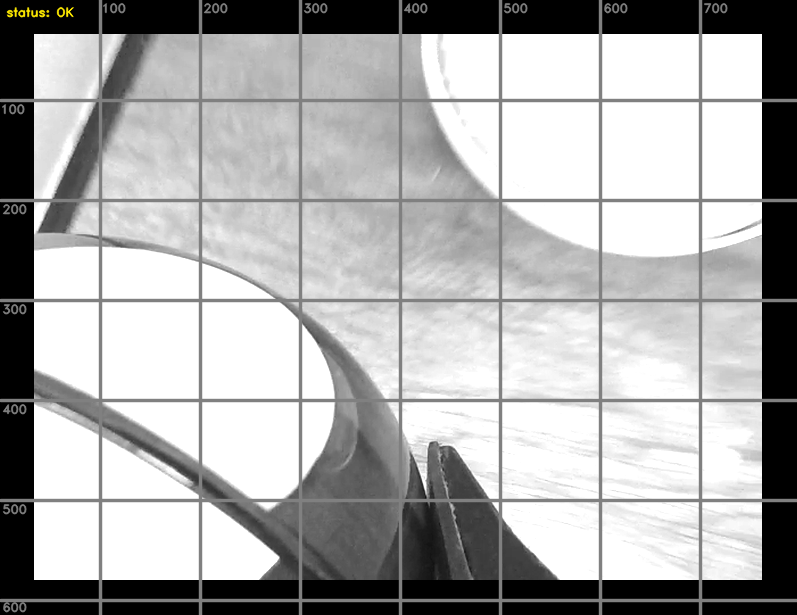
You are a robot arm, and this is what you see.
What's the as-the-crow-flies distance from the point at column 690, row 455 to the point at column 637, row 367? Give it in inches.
Estimated: 1.8 inches.
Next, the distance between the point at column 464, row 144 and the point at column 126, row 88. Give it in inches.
Roughly 8.1 inches.
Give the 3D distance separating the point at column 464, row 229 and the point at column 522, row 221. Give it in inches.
approx 1.2 inches
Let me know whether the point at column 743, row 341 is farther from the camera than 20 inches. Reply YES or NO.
NO
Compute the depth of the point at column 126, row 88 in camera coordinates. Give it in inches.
That's 10.1 inches.
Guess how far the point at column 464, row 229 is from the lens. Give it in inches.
I'd estimate 9.0 inches.
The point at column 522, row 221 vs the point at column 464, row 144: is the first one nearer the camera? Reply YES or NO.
NO
